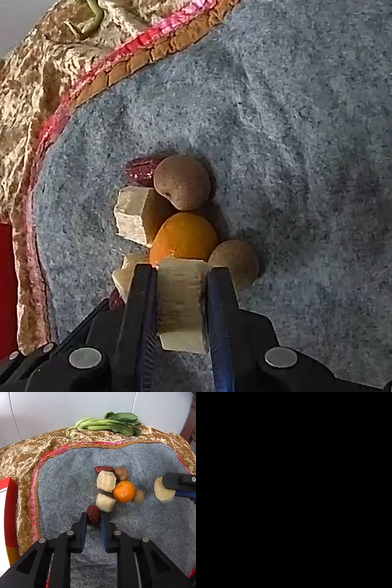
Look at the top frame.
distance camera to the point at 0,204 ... 13.2 inches
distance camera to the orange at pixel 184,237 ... 6.9 inches
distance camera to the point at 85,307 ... 9.7 inches
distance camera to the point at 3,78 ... 15.0 inches
